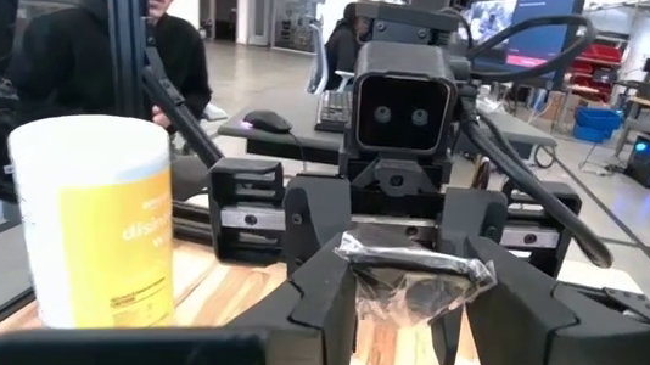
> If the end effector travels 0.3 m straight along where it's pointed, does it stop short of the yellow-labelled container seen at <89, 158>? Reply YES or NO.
NO
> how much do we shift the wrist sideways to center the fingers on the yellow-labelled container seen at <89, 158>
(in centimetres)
left: 21.8
